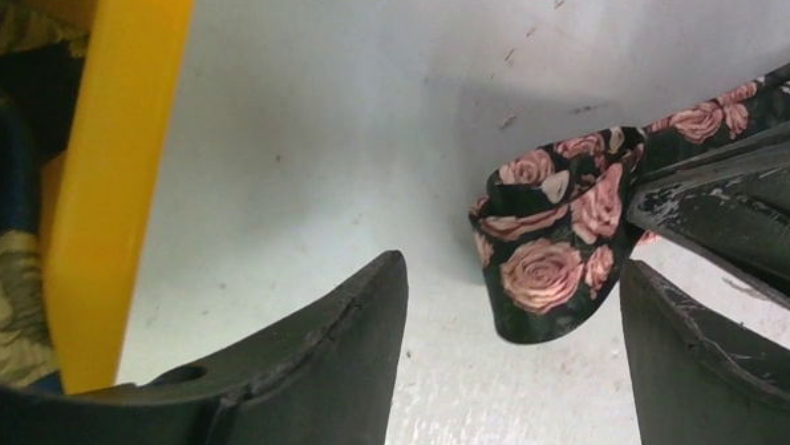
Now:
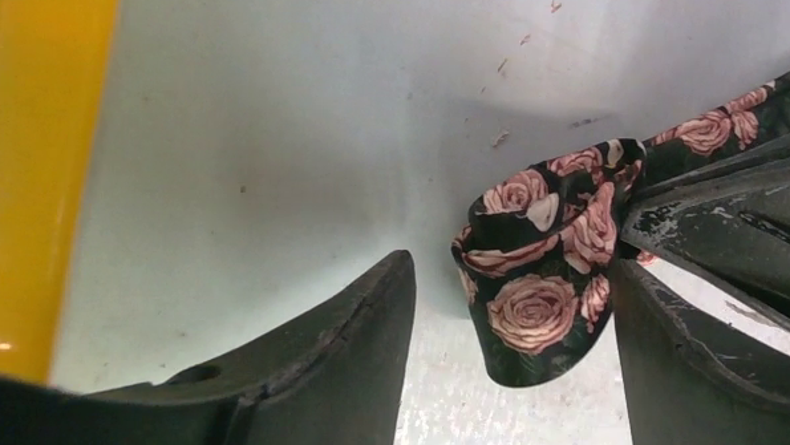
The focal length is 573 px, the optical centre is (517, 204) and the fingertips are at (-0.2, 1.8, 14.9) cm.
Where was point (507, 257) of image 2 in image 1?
[522, 222]
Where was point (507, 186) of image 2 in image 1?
[519, 163]
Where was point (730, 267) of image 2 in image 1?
[728, 246]
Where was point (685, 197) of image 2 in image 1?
[686, 179]
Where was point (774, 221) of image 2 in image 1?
[768, 202]
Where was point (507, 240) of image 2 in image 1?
[522, 208]
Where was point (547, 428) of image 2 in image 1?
[549, 394]
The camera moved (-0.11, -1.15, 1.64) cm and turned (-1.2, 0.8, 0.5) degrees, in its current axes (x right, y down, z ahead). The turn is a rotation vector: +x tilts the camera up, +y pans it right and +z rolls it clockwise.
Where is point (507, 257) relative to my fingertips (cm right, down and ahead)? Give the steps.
Match in image 1: (522, 222)
Lens distortion: small
Corrected for the turn = (522, 222) rotated by (1.2, -0.8, -0.5) degrees = (514, 210)
Shift in y = 210 - 257 = -47 px
Pixels from centre = 210 - 204 = 6 px
Depth = (focal length * move down - pixels from centre * move ahead) / shift = (573 * (-1.15) - 6 * 1.64) / (-47) = (-658.95 - 9.84) / (-47) = -668.79 / (-47) = 14.2 cm
Right of the camera = (x - centre x) * depth / focal length = (507 - 517) * 14.2 / 573 = -0.2 cm
Down from the camera = (y - centre y) * depth / focal length = (257 - 204) * 14.2 / 573 = 1.3 cm
From the fingertips = (right, down, depth) - fingertips = (-0.2, 1.3, 14.2) - (-0.2, 1.8, 14.9) = (0.0, -0.5, -0.7) cm
Would closing now pinch that exact spot? yes
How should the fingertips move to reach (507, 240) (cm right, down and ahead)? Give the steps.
Match in image 1: (522, 208)
Lens distortion: small
Corrected for the turn = (522, 208) rotated by (1.2, -0.8, -0.5) degrees = (514, 196)
Shift in y = 196 - 240 = -44 px
Pixels from centre = 196 - 204 = -8 px
Depth = (focal length * move down - pixels from centre * move ahead) / shift = (573 * (-1.15) - (-8) * 1.64) / (-44) = (-658.95 - (-13.12)) / (-44) = -645.83 / (-44) = 14.7 cm
Right of the camera = (x - centre x) * depth / focal length = (507 - 517) * 14.7 / 573 = -0.3 cm
Down from the camera = (y - centre y) * depth / focal length = (240 - 204) * 14.7 / 573 = 0.9 cm
From the fingertips = (right, down, depth) - fingertips = (-0.3, 0.9, 14.7) - (-0.2, 1.8, 14.9) = (-0.1, -0.9, -0.2) cm
Would closing now pinch that exact spot? yes
